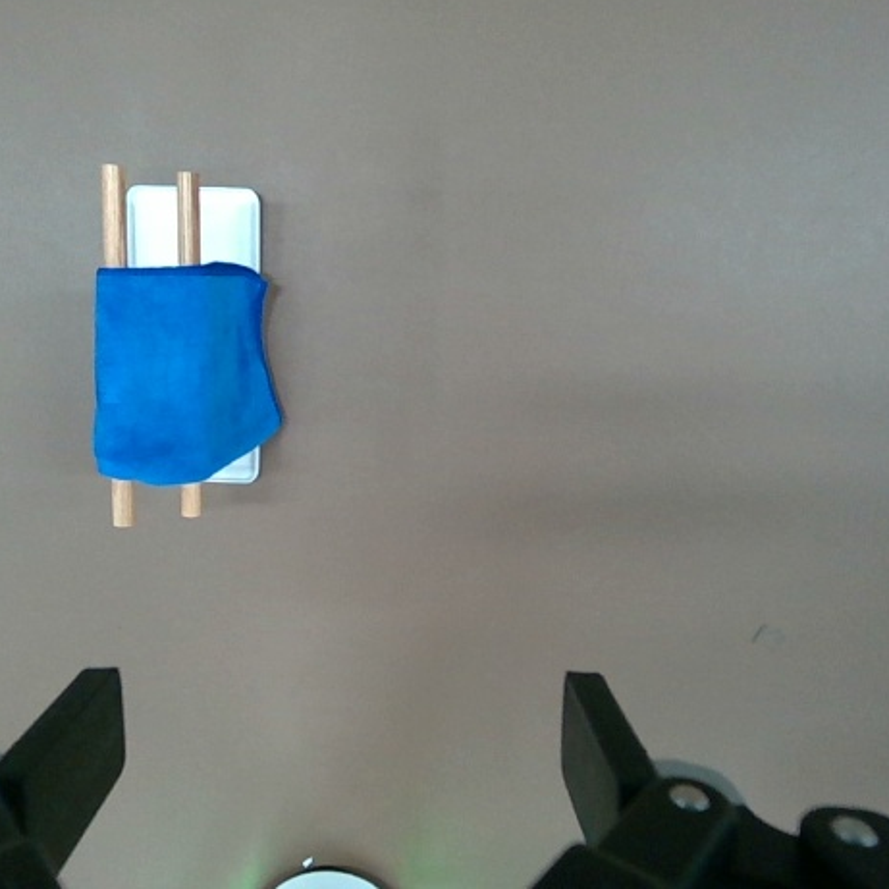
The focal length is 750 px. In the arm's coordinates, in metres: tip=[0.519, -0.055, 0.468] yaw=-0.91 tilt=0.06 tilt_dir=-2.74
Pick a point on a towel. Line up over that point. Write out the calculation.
Towel: at (184, 382)
Where the gripper would land: (386, 428)
Offset right in the picture ≈ -0.136 m
Offset up in the picture ≈ 0.049 m
Picture right, in the arm's axes = (cos(yaw), sin(yaw)) = (cos(-0.91), sin(-0.91)) = (0.614, -0.790)
Picture up, in the arm's axes = (-sin(yaw), cos(yaw)) = (0.790, 0.614)
Move = offset right × picture right + offset up × picture up = -0.136 × (0.614, -0.790) + 0.049 × (0.790, 0.614) = (-0.045, 0.138) m
Goal = tip + move = (0.519, -0.055) + (-0.045, 0.138) = (0.474, 0.083) m
Distance to move = √((-0.045)² + 0.138²) = 0.145 m
Lined up before moving (within 0.02 m)? 0.145 ≥ 0.02, so no
